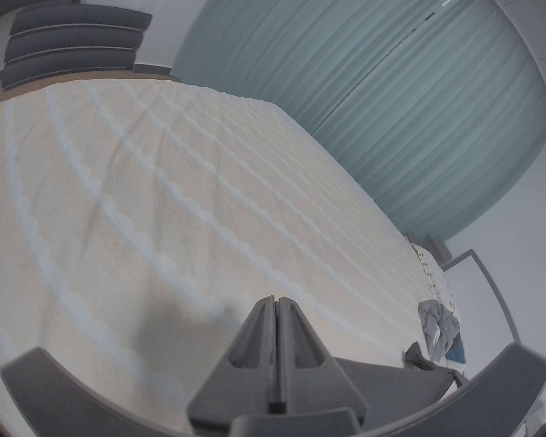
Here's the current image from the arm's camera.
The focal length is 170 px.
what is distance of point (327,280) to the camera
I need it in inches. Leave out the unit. 10.4
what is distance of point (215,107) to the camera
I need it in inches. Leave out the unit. 15.8
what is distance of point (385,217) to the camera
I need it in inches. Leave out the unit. 38.9
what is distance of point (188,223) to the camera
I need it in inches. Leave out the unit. 6.9
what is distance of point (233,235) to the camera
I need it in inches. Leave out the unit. 8.1
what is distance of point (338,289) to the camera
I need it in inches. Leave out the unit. 10.6
